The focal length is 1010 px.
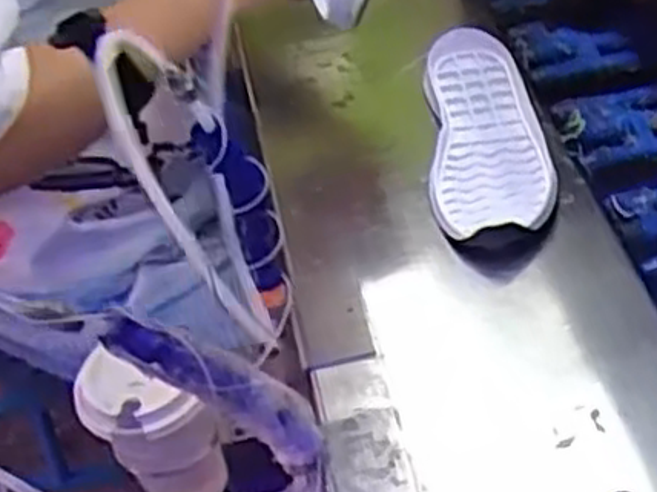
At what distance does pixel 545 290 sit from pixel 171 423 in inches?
10.97

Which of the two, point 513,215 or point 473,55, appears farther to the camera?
point 473,55

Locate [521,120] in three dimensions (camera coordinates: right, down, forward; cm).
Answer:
(16.7, -10.9, 86.3)

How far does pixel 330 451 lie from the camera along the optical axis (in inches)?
25.40

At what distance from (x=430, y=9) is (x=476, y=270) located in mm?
509

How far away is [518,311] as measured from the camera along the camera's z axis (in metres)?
0.732

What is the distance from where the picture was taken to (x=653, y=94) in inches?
38.42

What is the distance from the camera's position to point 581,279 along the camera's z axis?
2.409 ft

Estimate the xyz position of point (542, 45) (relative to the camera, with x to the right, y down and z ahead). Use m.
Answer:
(0.222, -0.209, 1.031)

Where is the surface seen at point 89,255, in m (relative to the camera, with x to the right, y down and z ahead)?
(-0.199, 0.008, 0.918)

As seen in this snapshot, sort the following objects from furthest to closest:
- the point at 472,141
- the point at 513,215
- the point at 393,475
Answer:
1. the point at 472,141
2. the point at 513,215
3. the point at 393,475

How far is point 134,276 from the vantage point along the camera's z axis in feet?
3.093

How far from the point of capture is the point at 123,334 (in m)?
0.550

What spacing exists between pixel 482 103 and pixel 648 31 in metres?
0.398

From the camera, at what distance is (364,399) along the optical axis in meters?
0.672

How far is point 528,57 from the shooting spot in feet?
3.365

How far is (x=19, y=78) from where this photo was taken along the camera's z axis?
0.674m

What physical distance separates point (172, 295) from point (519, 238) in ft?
1.150

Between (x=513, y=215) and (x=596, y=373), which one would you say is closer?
(x=596, y=373)

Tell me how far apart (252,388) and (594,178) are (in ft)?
1.424

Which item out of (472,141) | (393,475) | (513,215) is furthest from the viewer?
(472,141)

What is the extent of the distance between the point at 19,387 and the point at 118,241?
7.37 inches
